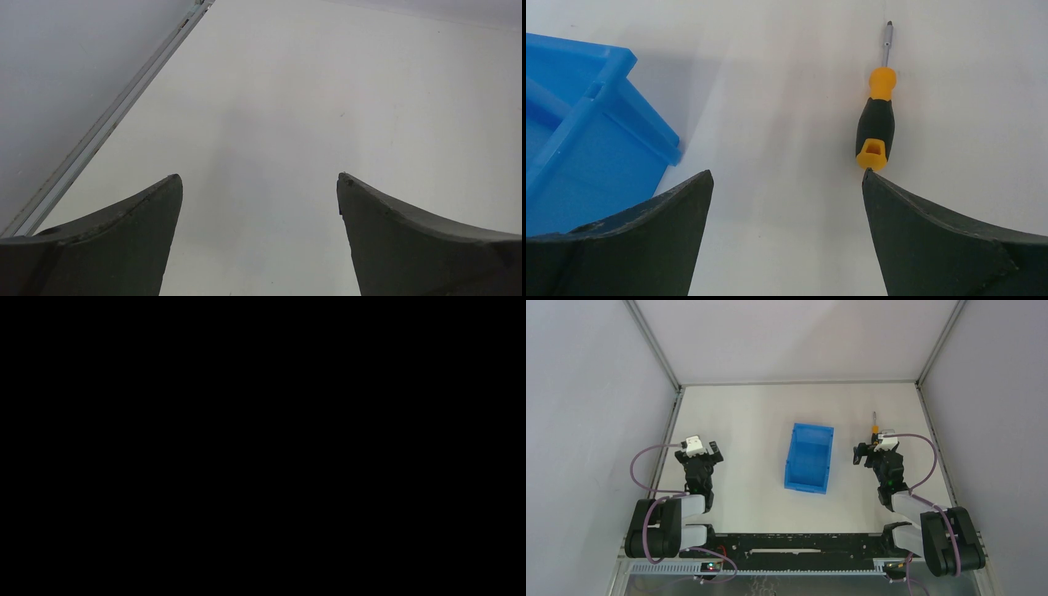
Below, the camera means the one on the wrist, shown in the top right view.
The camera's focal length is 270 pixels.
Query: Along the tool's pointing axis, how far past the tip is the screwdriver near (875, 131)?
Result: That'd be 6.9 cm.
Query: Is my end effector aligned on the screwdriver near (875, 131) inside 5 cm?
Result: no
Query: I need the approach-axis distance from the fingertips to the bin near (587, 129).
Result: Something like 3.1 cm.
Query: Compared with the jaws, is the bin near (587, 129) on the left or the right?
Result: I'd say left.
